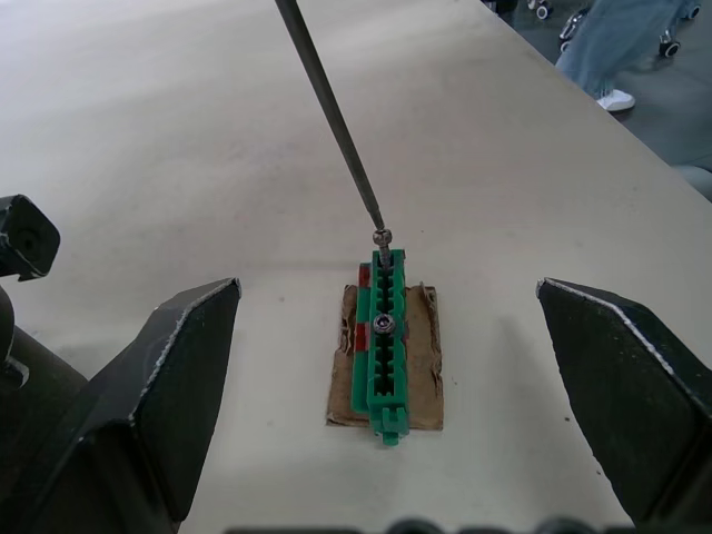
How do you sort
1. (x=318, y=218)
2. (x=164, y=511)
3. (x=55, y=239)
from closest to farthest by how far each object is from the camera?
1. (x=164, y=511)
2. (x=55, y=239)
3. (x=318, y=218)

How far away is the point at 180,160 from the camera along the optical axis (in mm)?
196

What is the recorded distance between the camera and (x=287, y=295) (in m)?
0.14

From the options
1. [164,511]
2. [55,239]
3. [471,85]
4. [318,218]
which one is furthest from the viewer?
[471,85]

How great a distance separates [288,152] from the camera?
0.19 m

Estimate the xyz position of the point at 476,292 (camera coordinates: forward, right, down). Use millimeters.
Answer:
(129, 37, 8)

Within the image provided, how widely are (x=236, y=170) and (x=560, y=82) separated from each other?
0.15 m

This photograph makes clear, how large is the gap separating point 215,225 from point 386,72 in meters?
0.12

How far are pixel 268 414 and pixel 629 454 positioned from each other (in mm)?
80

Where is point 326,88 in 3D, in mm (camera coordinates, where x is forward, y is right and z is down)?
(75, -4, -30)

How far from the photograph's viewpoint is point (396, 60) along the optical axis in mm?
231

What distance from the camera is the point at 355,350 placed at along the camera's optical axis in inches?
4.43

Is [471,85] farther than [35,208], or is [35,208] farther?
[471,85]

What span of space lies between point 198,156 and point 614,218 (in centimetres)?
16.6

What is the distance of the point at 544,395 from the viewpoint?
10.7cm

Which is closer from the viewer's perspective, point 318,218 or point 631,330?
point 631,330

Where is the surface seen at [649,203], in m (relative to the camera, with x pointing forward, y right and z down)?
(0.144, 0.099, -0.020)

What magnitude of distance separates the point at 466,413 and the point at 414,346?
0.069 feet

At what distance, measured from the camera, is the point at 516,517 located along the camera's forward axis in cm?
9.1

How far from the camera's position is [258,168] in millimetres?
183

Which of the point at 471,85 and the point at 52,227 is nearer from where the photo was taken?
the point at 52,227

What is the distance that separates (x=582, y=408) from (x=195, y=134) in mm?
194

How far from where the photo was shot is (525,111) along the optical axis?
187mm
